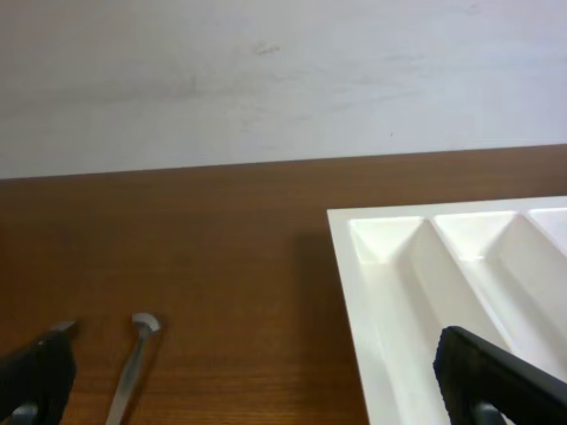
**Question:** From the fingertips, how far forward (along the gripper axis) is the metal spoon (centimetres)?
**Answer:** That'd be 19.0 cm.

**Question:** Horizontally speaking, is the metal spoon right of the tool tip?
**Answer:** no

